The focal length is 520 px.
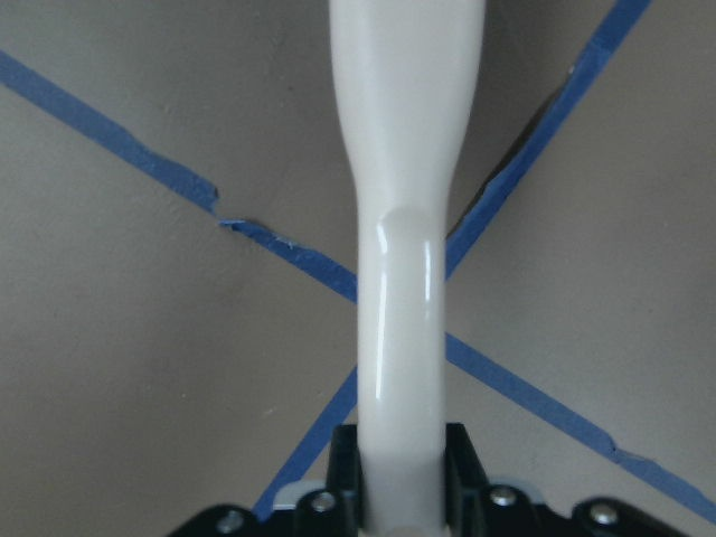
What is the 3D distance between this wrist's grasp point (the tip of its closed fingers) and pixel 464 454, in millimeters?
30

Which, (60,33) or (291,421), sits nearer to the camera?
(60,33)

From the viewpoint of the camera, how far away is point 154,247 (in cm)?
19.3

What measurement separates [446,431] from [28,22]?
0.619 ft

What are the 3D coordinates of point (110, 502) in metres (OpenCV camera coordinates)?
(-0.107, 0.100, 0.223)

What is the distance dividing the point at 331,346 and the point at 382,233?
81 millimetres

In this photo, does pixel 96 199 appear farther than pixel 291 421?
No

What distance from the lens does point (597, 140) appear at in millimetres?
182

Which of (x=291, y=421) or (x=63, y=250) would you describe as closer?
(x=63, y=250)

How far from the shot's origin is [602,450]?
21.8 cm

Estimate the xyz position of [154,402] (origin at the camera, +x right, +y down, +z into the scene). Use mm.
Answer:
(-83, 53, 210)

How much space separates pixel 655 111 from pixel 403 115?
0.105 metres

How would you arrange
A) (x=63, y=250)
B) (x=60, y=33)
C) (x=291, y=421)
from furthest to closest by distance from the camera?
(x=291, y=421), (x=63, y=250), (x=60, y=33)

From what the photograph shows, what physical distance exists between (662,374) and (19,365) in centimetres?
25.7

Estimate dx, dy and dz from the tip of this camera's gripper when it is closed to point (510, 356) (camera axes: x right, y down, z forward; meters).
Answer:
(0.048, -0.024, 0.045)

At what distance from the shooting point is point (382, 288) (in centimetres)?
13.5

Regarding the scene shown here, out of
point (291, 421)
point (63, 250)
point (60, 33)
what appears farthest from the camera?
point (291, 421)

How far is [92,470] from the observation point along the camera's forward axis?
0.717ft

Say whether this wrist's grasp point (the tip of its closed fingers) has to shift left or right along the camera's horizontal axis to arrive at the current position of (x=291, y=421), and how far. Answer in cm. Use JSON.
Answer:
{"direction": "left", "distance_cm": 4.0}

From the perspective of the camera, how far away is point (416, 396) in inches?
5.31

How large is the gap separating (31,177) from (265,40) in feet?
0.319

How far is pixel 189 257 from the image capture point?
0.194m

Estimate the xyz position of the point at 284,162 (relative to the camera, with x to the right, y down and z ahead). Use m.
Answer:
(-0.027, -0.038, 0.185)

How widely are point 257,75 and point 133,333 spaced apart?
109 millimetres

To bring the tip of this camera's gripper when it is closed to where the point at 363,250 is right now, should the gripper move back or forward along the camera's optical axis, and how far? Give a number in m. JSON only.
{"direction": "back", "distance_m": 0.021}

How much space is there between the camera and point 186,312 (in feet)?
0.656

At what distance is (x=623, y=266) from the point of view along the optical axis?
19.6 cm
